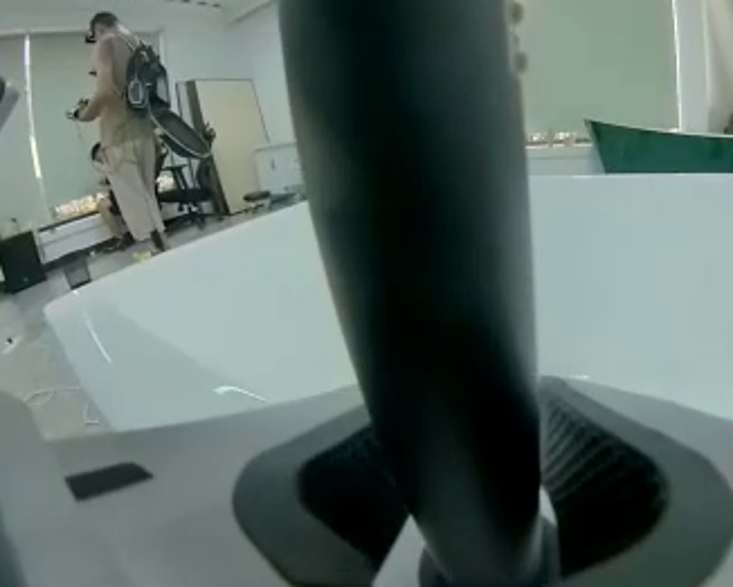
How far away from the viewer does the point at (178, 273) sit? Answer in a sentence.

The camera is 58.5 centimeters from the point at (178, 273).

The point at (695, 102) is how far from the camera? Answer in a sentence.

That's 178.6 centimeters.

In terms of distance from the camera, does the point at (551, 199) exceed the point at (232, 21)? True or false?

false

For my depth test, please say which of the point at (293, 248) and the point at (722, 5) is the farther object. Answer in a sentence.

That's the point at (722, 5).

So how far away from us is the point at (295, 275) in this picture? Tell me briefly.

About 73.9 centimeters.

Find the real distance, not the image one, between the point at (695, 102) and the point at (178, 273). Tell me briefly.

Straight line: 384.9 centimeters.

